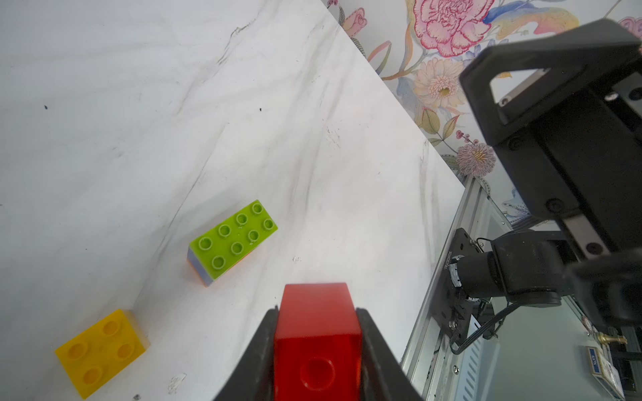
Input: Determine the physical width of the lime green lego brick at (226,244).
a: 106 mm
b: 31 mm
c: 16 mm
d: 57 mm
Output: b
Input: How far away from the viewer does the red lego brick at (317,337) sit?
a: 453 mm
b: 244 mm
c: 70 mm
d: 131 mm
Output: c
